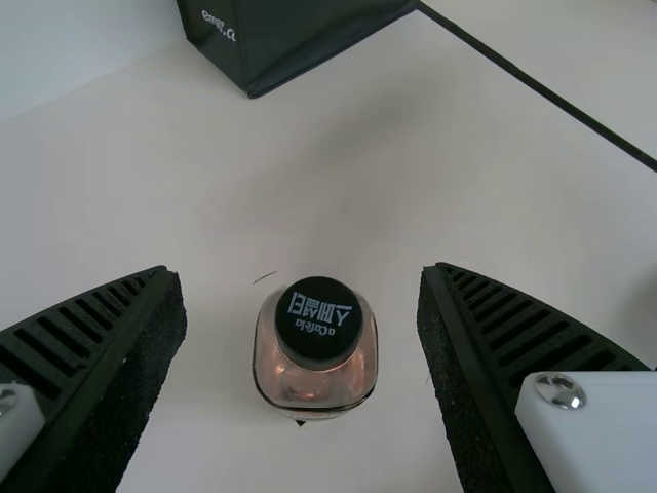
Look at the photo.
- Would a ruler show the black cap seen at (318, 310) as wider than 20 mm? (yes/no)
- yes
